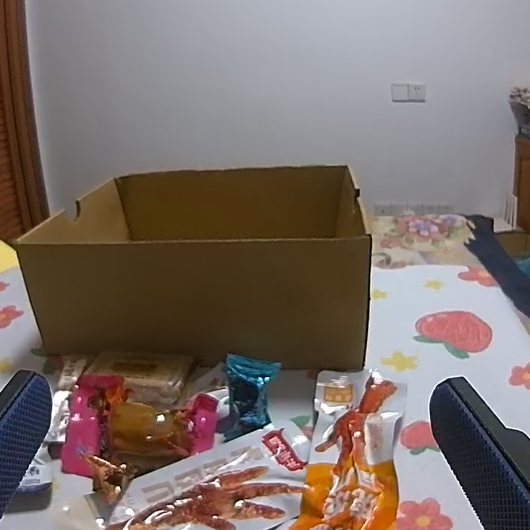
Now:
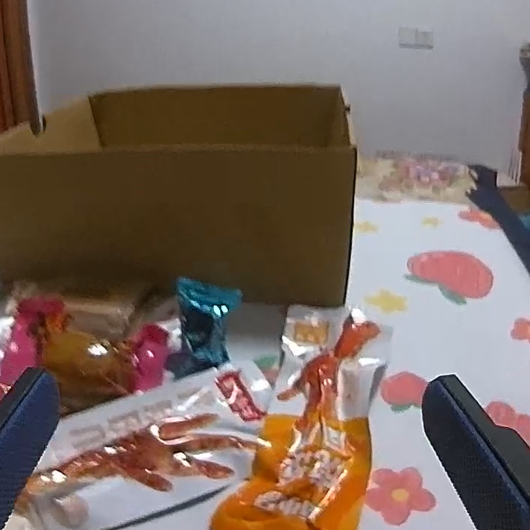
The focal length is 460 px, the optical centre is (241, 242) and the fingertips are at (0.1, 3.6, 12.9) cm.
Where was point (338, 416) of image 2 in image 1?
[368, 461]
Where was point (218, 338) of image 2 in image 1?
[262, 404]
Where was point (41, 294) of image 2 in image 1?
[93, 369]
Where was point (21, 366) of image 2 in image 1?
[83, 432]
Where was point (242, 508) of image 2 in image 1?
out of view
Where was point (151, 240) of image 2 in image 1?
[193, 319]
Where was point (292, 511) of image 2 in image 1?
out of view
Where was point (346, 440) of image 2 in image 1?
[376, 480]
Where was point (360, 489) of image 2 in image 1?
[390, 518]
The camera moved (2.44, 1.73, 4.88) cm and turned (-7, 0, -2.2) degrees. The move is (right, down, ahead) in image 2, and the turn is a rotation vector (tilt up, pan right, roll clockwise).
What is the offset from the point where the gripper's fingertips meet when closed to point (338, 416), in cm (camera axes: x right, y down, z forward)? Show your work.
In image 1: (368, 461)
Lens distortion: too large to triangulate
Estimated depth ≈ 22.5 cm
Right of the camera ≈ 5.1 cm
Down from the camera ≈ 9.1 cm
From the fingertips = (right, down, depth) − fingertips = (5.1, 9.1, 22.5) − (0.1, 3.6, 12.9) = (5.0, 5.5, 9.6) cm
Between the fingers? no
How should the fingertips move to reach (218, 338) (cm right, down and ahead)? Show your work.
In image 1: (262, 404)
Lens distortion: small
With the camera's turn undone = (262, 404) rotated by (7, 0, 2.2) degrees = (256, 344)
Parallax in x = 256 − 218 = 38 px
Pixels from centre = 256 − 241 = 15 px
Depth = (focal length × move right − pixels from centre × move ahead) ÷ parallax = (460 × 2.44 − 15 × 4.88) ÷ 38 = (1122.4 − 73.2) ÷ 38 = 1049.2 ÷ 38 = 27.6 cm
Right of the camera = (x − centre x) × depth ÷ focal length = (218 − 241) × 27.6 ÷ 460 = -1.4 cm
Down from the camera = (y − centre y) × depth ÷ focal length = (338 − 242) × 27.6 ÷ 460 = 5.8 cm
From the fingertips = (right, down, depth) − fingertips = (-1.4, 5.8, 27.6) − (0.1, 3.6, 12.9) = (-1.5, 2.2, 14.7) cm
Between the fingers? no
